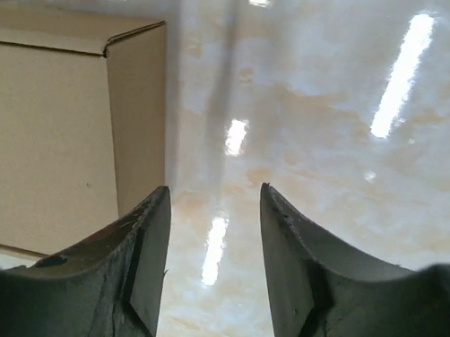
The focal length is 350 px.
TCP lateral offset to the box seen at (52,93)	Left 59 mm.
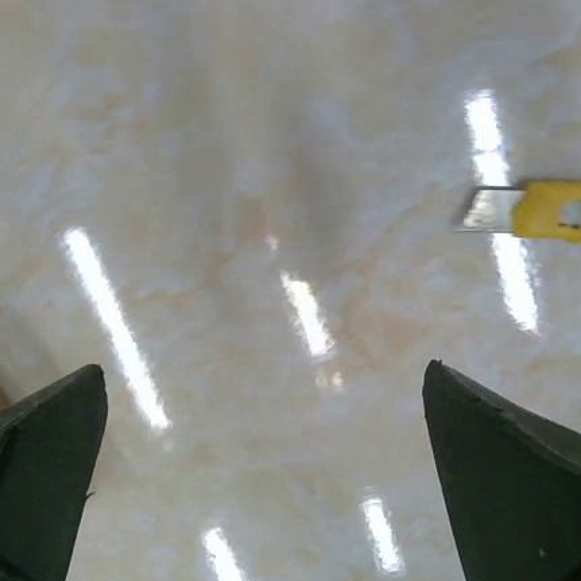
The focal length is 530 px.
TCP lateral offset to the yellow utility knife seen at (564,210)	Right 118 mm.
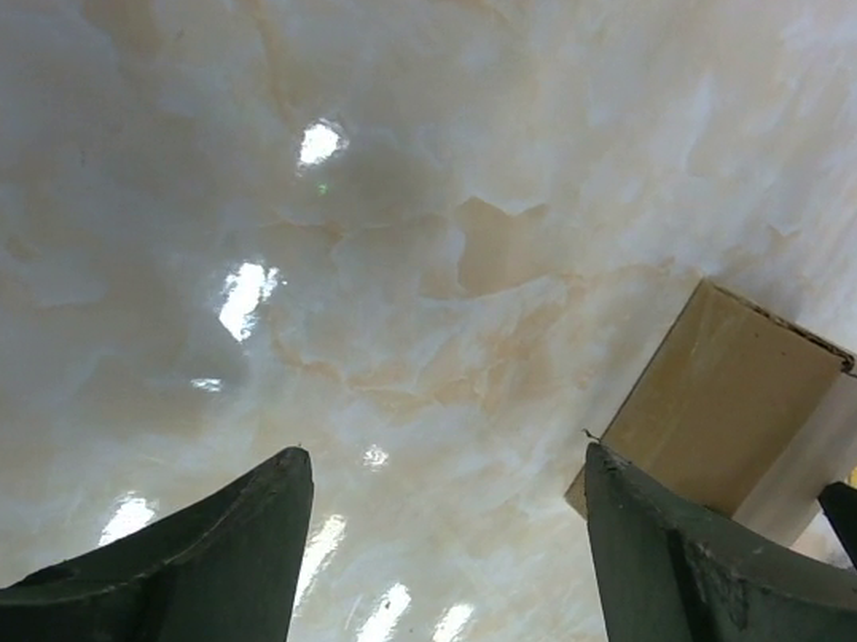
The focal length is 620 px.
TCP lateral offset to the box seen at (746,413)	Right 109 mm.
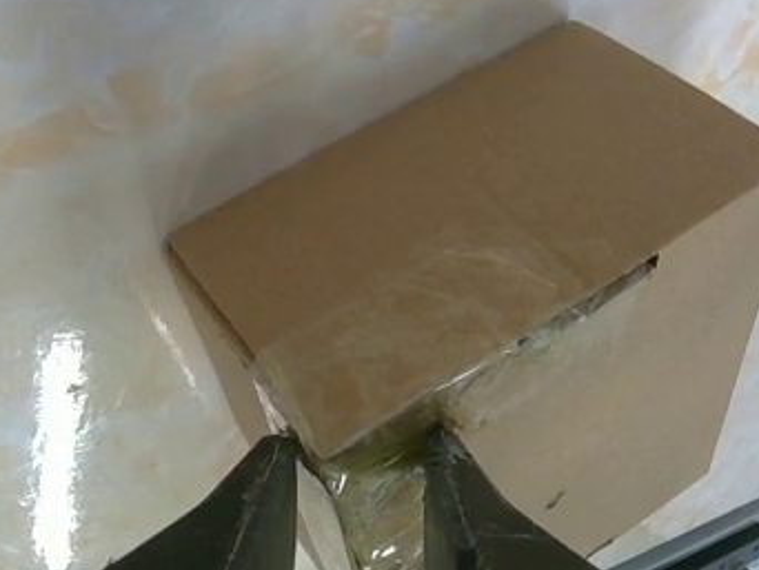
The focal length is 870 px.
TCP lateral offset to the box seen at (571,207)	Right 38 mm.
